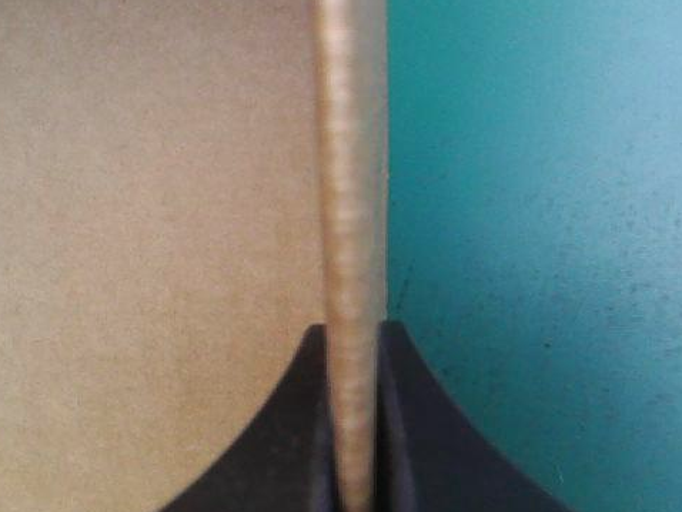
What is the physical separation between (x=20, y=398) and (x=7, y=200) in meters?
0.059

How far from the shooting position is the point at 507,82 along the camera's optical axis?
387mm

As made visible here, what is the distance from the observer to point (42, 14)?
18.9cm

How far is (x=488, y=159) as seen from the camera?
1.250 ft

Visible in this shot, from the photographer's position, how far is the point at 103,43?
0.616 feet

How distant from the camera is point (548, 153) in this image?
1.201 feet

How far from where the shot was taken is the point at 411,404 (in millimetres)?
93

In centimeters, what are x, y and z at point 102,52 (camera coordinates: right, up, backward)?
(-6.5, 5.5, -18.8)

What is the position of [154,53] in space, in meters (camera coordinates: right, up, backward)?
(-0.050, 0.054, -0.186)

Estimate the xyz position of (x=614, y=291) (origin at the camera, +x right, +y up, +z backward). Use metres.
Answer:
(0.128, -0.016, -0.335)

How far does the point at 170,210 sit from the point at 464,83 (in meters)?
0.253

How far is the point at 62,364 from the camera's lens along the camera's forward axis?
20.9 centimetres

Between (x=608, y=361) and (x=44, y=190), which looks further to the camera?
(x=608, y=361)

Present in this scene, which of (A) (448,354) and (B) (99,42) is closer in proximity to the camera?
(B) (99,42)

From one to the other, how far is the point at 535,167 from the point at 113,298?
242 millimetres

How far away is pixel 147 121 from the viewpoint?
19.0 cm

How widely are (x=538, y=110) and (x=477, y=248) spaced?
0.082 m

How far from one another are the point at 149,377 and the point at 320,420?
0.416 feet

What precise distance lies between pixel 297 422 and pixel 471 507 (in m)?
0.026

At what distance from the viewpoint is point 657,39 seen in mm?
354

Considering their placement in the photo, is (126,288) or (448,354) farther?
(448,354)
